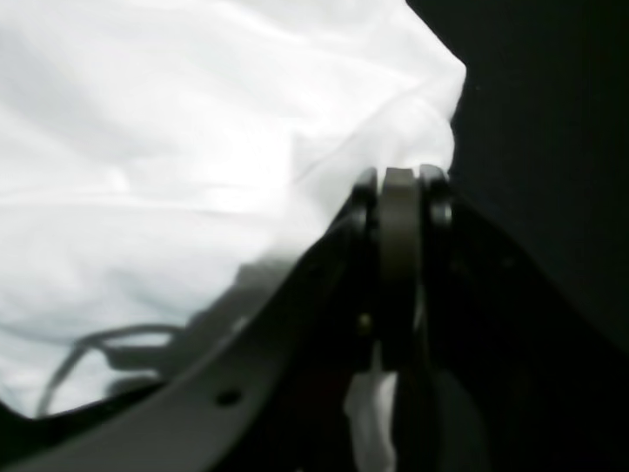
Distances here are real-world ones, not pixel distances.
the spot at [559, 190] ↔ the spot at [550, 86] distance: 2 inches
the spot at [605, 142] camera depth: 9 inches
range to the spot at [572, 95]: 9 inches
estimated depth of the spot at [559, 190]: 9 inches
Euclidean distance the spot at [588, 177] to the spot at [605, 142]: 1 inch
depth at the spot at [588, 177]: 9 inches
